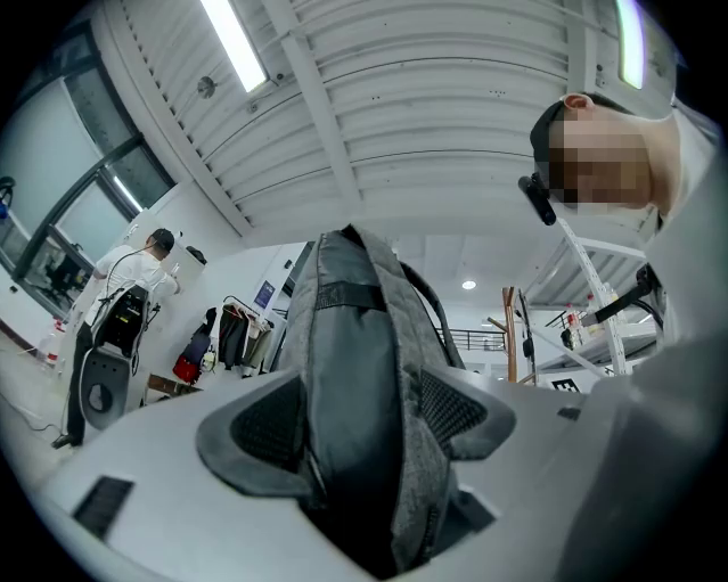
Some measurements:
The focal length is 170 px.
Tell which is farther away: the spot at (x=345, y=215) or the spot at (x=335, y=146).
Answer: The spot at (x=345, y=215)
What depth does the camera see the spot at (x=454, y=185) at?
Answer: Around 1.36 meters
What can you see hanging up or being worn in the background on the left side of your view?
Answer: Jackets, bags, a white top, dark trousers
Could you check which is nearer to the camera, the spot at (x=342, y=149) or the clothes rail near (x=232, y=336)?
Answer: The spot at (x=342, y=149)
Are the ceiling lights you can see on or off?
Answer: The ceiling lights are on.
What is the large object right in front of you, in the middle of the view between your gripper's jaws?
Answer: A grey backpack
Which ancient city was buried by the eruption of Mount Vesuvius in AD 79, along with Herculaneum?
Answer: Pompeii
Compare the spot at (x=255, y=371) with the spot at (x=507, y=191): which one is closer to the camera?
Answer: The spot at (x=507, y=191)
